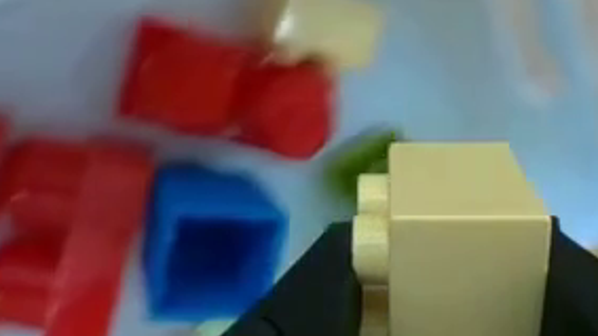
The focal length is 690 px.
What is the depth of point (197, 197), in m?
0.19
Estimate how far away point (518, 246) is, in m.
0.08
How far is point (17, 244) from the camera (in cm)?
19.1
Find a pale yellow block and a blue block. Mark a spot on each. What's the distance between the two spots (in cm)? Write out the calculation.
Pale yellow block: at (468, 208), depth: about 8.5 cm
Blue block: at (214, 220), depth: about 18.7 cm
Gap across the image: about 5.6 cm
Depth gap = 18.7 - 8.5 = 10.2 cm
Straight-line distance = sqrt(gap across the image^2 + depth gap^2) = sqrt(5.6^2 + 10.2^2) = 11.6 cm
